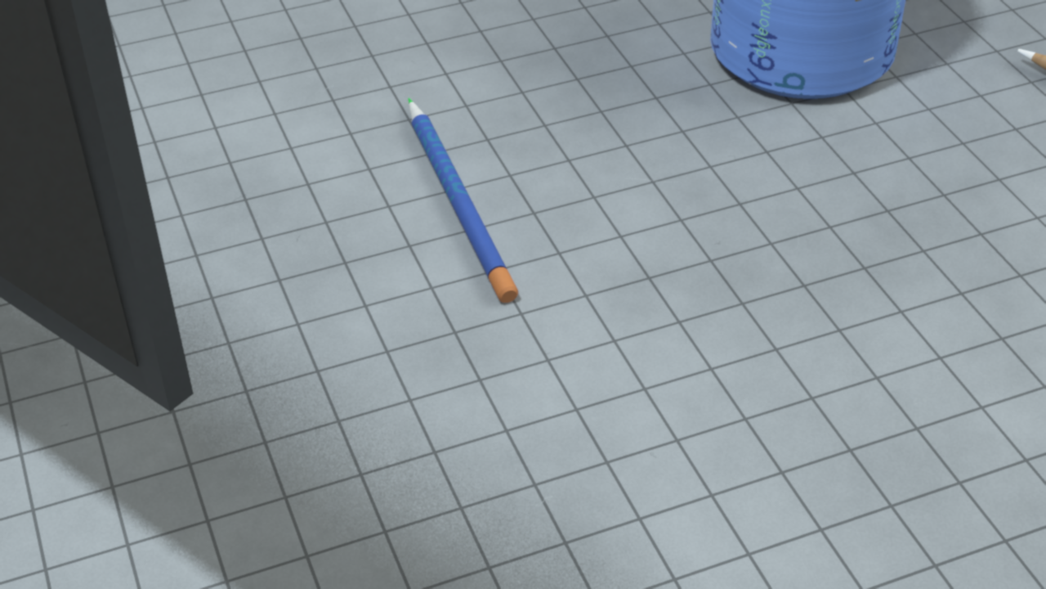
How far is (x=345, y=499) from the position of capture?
0.476 meters

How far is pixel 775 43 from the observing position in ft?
1.991

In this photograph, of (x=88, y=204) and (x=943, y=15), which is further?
(x=943, y=15)

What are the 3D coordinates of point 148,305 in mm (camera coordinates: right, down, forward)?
(-89, 3, 372)

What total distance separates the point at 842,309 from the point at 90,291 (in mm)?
265

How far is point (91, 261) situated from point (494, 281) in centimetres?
19.0

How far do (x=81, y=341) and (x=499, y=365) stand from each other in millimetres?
155

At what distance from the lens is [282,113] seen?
62.3 centimetres

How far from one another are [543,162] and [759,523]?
188mm

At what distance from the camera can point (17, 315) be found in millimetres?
538

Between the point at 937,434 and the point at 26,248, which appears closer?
the point at 26,248

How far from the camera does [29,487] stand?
0.481 metres

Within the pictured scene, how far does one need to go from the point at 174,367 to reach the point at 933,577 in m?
0.225

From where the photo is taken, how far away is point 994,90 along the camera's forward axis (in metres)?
0.630

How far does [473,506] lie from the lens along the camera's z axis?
47.4 centimetres

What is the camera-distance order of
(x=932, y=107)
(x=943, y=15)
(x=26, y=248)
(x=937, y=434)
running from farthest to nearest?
(x=943, y=15) → (x=932, y=107) → (x=937, y=434) → (x=26, y=248)

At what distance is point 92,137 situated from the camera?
0.340 meters

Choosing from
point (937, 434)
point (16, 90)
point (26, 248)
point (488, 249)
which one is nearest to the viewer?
point (16, 90)

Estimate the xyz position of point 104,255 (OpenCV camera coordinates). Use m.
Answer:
(-0.099, -0.009, 0.369)

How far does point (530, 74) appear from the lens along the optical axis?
2.103 ft

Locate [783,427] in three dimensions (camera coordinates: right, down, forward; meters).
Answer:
(0.083, 0.042, 0.496)

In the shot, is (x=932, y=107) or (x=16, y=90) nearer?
(x=16, y=90)

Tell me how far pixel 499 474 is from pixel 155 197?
0.190m
